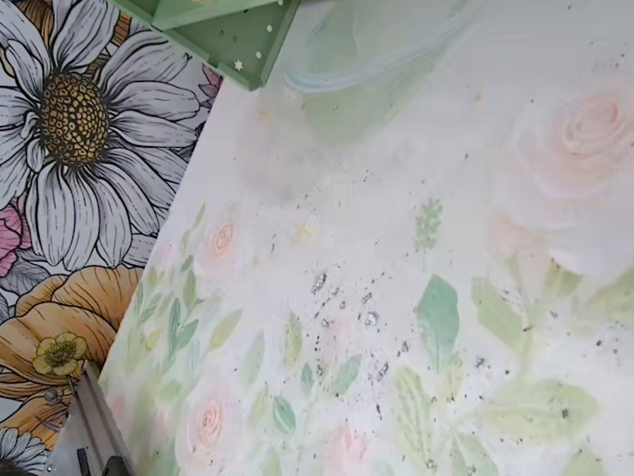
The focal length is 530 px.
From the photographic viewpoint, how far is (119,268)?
2.483ft

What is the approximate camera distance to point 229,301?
1.651ft

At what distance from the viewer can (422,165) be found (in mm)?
357

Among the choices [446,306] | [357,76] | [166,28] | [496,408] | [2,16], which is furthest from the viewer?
[2,16]

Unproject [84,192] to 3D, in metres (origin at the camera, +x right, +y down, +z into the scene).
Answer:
(-0.295, -0.052, 0.717)

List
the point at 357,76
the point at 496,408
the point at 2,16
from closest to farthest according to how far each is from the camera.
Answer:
the point at 496,408
the point at 357,76
the point at 2,16

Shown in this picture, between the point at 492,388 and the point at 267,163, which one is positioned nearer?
the point at 492,388

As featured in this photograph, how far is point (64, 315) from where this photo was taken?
28.90 inches

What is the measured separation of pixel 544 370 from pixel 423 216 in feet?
0.42

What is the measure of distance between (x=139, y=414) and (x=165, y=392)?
0.178ft

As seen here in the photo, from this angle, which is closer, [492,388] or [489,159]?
[492,388]

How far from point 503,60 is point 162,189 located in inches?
21.56

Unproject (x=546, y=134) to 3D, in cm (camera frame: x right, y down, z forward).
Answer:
(12.9, -5.3, 28.5)

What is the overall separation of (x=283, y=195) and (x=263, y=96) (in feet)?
0.50

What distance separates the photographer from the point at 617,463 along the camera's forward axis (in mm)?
202

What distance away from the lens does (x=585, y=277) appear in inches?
9.41

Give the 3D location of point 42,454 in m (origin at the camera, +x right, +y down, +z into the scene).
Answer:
(-0.376, 0.283, 0.757)

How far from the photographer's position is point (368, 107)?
0.43 meters

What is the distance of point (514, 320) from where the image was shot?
26.1 centimetres

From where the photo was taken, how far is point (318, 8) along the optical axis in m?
0.56

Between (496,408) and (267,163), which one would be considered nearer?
(496,408)

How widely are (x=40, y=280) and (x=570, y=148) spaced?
66.3 centimetres

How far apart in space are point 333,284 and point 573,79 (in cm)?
20.4
